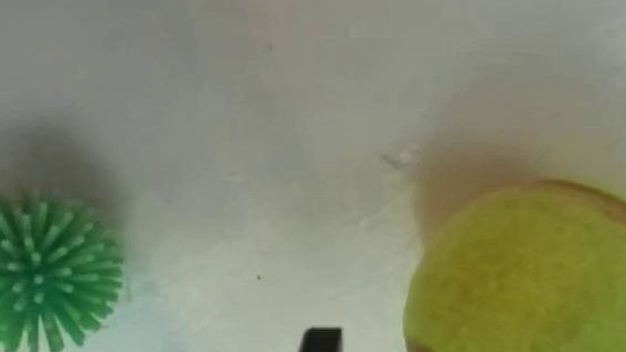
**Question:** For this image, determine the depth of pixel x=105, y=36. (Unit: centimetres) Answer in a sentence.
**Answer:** Looking through the camera, pixel x=105, y=36 is about 19 centimetres away.

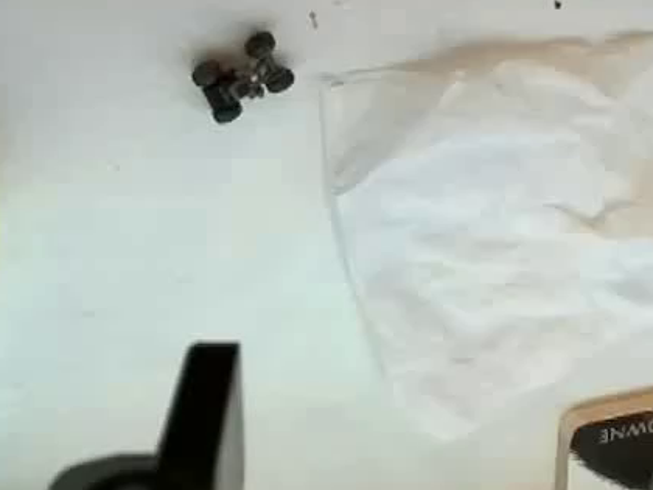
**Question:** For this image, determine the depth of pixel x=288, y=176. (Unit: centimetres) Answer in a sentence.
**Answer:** Looking through the camera, pixel x=288, y=176 is about 51 centimetres away.

